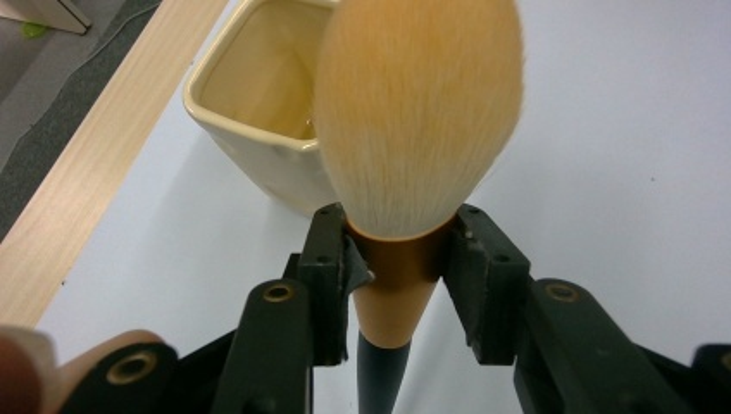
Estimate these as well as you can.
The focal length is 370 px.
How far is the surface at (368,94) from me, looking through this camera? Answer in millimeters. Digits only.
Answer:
65
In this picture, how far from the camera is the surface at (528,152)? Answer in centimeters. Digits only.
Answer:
24.8
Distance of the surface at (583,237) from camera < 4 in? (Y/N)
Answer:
N
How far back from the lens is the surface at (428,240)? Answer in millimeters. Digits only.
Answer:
84
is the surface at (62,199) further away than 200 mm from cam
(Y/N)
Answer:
Y
